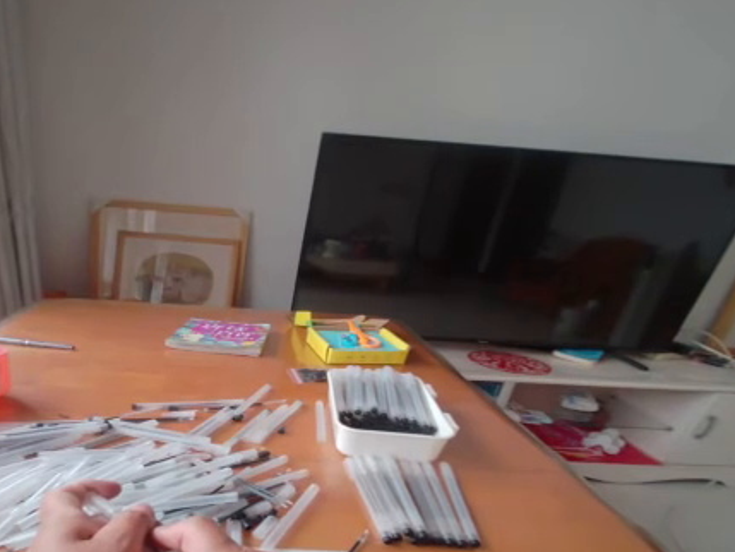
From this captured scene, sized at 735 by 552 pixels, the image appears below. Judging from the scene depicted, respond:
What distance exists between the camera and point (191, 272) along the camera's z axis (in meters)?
1.727

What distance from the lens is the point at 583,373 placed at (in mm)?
1978

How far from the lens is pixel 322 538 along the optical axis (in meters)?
0.402

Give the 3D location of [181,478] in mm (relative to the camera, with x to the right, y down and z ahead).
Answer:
(-161, 236, 430)

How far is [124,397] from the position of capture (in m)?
0.643

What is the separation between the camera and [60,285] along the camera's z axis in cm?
170.8

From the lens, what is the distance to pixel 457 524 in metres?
0.459

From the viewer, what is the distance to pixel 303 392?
2.434 feet

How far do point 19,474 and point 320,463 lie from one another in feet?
0.995

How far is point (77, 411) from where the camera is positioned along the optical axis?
58.3 centimetres

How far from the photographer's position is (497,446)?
0.657 m

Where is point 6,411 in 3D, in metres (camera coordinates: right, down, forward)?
(-0.451, 0.217, 0.584)

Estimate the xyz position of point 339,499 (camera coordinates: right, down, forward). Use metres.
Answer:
(-0.022, 0.277, 0.481)
